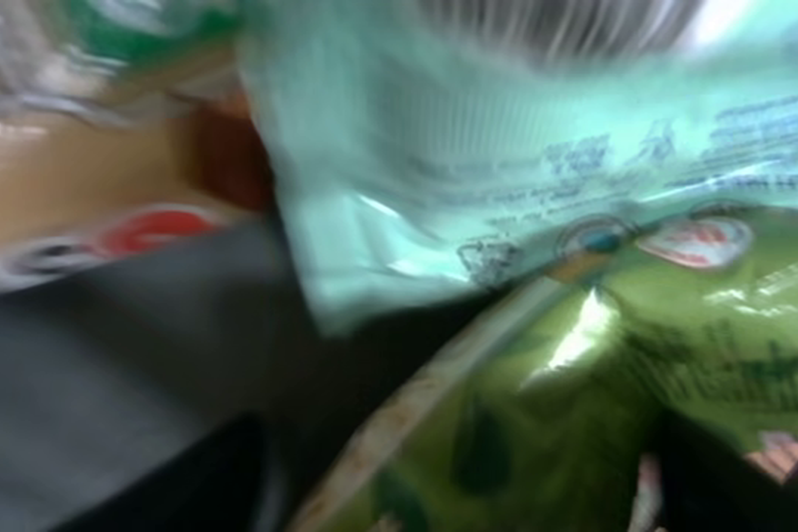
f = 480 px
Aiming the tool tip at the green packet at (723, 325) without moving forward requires 4.2 cm to the right and 3.2 cm up.
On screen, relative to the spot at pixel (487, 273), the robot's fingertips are lower.
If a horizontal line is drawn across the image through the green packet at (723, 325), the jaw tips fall below it.
